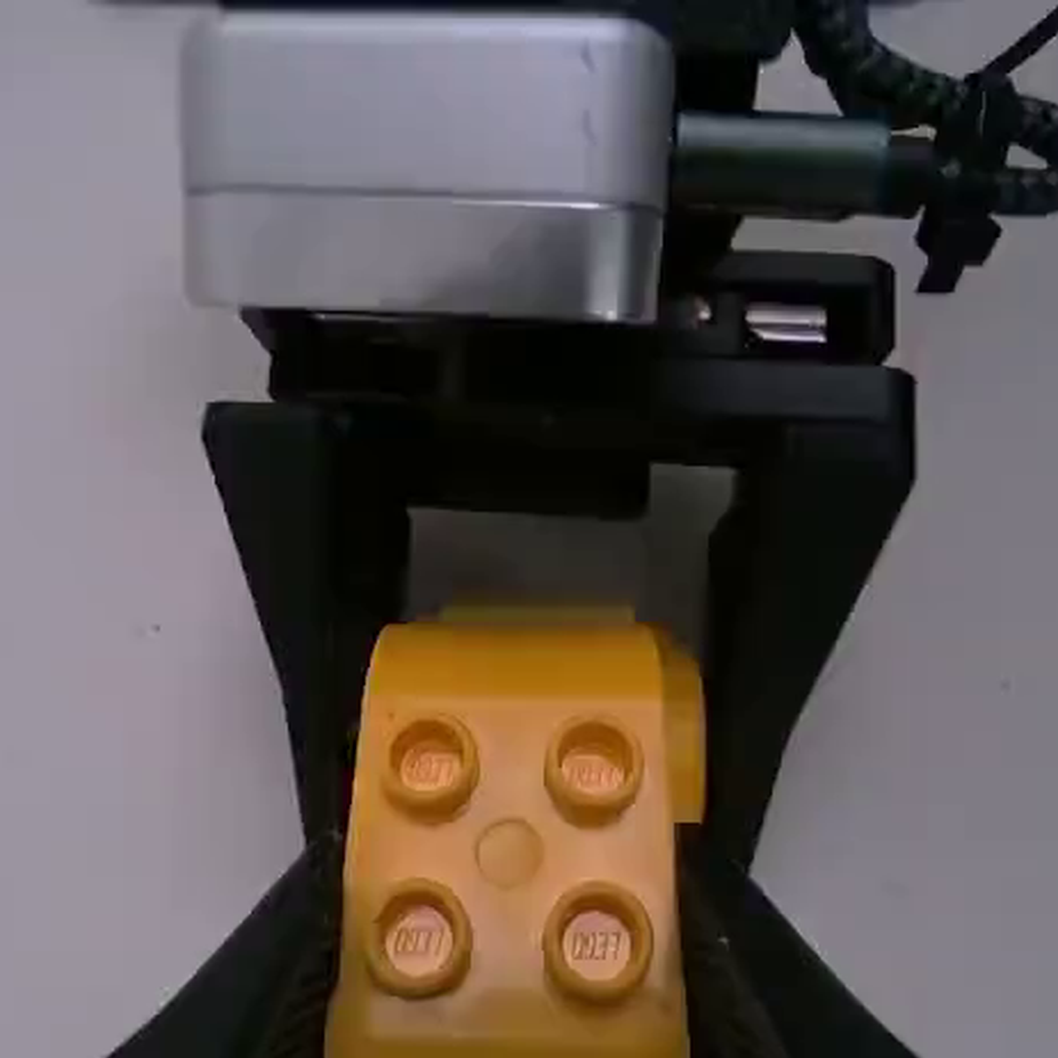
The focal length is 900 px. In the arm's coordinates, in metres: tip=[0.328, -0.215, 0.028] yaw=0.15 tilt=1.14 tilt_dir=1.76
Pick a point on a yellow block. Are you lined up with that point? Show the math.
Yellow block: pixel (526, 752)
Going straight down, the gripper lands at: (513, 880)
Error right in the image: about 0.001 m
Error up in the image: about 0.010 m
Image right, in the arm's axes = (cos(yaw), sin(yaw)) = (cos(0.15), sin(0.15)) = (0.989, 0.149)
Image up, in the arm's axes = (-sin(yaw), cos(yaw)) = (-0.149, 0.989)
Move = error right * image right + error up * image up = 0.001 * (0.989, 0.149) + 0.010 * (-0.149, 0.989) = (-0.001, 0.010) m
Target = tip + move = (0.328, -0.215) + (-0.001, 0.010) = (0.327, -0.205) m
Distance to move = sqrt((-0.001)^2 + 0.010^2) = 0.010 m
Lined up (within 0.02 m)? 0.010 < 0.02, so yes
